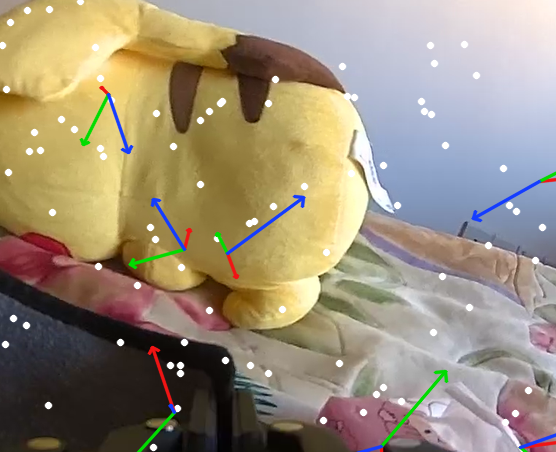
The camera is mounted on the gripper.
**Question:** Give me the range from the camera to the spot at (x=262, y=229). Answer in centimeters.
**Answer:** 40.1

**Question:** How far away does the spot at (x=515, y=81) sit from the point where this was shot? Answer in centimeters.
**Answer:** 126.7

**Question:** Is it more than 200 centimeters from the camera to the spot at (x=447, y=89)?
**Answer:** no

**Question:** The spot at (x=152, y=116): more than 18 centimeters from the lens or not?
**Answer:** yes

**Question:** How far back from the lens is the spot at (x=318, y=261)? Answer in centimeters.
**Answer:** 41.7

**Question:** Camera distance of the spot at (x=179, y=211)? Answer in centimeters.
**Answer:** 41.2

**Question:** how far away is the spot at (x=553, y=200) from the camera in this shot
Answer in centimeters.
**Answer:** 133.3

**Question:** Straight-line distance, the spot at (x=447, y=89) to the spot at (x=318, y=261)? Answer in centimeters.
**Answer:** 105.7

